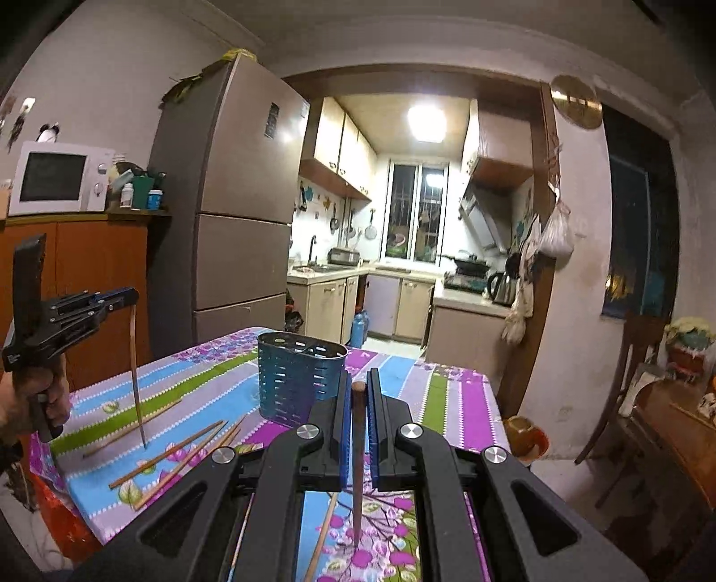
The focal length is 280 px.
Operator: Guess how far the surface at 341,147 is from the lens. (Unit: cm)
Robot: About 218.9 cm
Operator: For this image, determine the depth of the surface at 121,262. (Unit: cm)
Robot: About 72.4 cm
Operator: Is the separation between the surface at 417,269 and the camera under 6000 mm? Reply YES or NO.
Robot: YES
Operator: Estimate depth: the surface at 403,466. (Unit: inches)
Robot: About 2.7 in
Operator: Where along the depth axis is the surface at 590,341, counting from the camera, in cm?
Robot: About 104.1 cm
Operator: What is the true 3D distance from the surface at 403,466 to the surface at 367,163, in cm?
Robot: About 330.6 cm
